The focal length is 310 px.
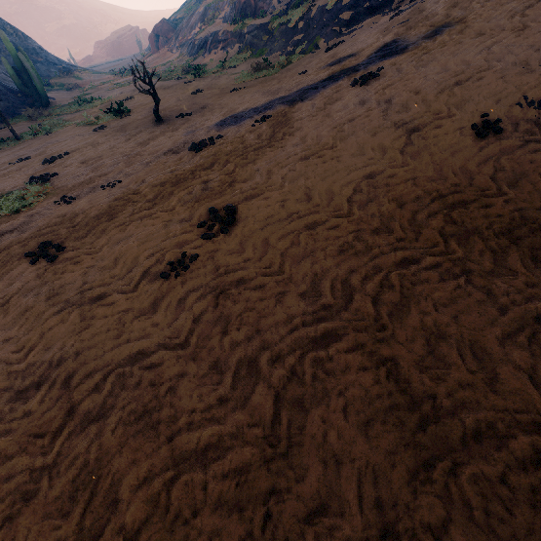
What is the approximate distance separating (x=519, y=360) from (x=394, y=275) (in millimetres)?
1348

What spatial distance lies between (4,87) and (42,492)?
28.4 meters

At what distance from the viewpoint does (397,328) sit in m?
2.90

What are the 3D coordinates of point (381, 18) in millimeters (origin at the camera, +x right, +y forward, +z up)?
(4241, 12066, 9562)

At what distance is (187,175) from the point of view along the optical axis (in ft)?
21.9

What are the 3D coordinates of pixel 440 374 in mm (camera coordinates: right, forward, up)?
(1387, 2479, -854)

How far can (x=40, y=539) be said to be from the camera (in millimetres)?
2176

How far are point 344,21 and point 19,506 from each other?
58.9 ft

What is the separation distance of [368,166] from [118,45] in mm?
95873

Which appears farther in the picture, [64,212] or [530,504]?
[64,212]

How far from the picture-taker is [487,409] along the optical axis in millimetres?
2198

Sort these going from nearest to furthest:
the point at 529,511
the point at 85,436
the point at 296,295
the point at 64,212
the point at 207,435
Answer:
the point at 529,511 < the point at 207,435 < the point at 85,436 < the point at 296,295 < the point at 64,212

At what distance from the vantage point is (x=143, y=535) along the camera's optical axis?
2060 millimetres

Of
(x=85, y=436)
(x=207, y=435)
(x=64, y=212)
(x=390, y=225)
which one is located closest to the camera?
(x=207, y=435)

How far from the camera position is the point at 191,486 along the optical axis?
2.23m

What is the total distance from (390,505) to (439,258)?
2504 millimetres

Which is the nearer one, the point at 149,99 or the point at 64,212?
the point at 64,212

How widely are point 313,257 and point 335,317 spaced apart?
1.05m

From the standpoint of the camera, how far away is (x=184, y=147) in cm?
839

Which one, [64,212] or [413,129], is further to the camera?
[64,212]

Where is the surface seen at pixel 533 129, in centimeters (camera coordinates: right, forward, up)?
(398, 467, 213)

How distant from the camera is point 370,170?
16.4 feet

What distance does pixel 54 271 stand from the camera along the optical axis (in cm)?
492
